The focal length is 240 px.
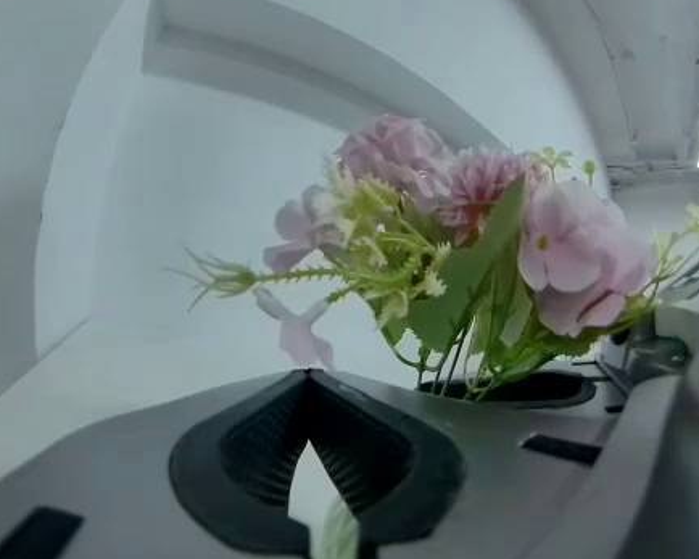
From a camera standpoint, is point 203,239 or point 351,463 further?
point 203,239

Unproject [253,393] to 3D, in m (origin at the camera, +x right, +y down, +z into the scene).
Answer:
(-0.034, 0.043, 0.082)

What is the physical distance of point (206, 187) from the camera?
0.428 m

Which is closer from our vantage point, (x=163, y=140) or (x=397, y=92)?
(x=163, y=140)

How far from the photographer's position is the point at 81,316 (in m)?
0.295

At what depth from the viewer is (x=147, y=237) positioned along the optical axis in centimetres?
38.4

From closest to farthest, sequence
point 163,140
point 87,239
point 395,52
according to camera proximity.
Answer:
point 87,239 < point 163,140 < point 395,52

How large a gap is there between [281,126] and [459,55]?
57.1 centimetres

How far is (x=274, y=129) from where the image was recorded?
0.475 metres

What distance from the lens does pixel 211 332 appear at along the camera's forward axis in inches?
19.34

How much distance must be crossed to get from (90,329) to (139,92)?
1.660 feet

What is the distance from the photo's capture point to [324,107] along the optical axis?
524 mm

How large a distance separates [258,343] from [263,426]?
527 millimetres

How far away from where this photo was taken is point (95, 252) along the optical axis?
32.9cm

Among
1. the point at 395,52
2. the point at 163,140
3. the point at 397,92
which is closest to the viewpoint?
the point at 163,140

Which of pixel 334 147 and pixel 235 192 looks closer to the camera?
pixel 235 192

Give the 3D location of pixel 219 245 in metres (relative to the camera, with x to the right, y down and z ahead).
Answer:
(-0.276, -0.070, 0.468)

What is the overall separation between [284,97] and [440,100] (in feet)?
1.344

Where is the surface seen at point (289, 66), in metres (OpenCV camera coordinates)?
(-0.126, -0.521, 0.454)

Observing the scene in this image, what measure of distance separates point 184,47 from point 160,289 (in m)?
0.564

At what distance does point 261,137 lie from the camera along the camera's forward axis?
1.524 feet

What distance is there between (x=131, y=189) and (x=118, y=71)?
236 millimetres

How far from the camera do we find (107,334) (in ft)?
1.023
